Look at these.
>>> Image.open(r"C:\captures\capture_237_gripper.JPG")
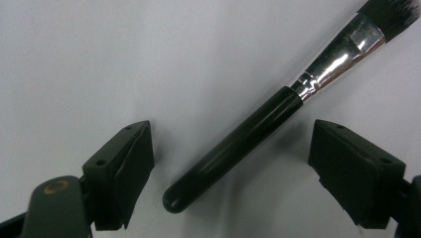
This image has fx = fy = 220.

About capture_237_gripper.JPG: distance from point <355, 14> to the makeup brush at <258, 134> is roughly 6.9 centimetres
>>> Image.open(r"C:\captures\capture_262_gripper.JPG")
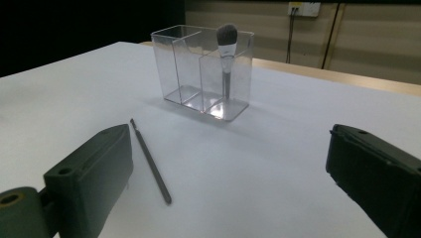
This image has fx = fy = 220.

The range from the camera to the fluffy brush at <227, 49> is 22.8 centimetres.
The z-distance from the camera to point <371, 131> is 25.2 centimetres.
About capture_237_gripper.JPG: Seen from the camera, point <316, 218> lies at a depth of 10.5 centimetres.
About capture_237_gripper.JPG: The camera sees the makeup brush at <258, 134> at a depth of 9.2 centimetres.
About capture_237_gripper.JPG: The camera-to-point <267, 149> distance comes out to 10.3 centimetres.
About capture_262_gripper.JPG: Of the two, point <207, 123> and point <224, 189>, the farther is point <207, 123>.
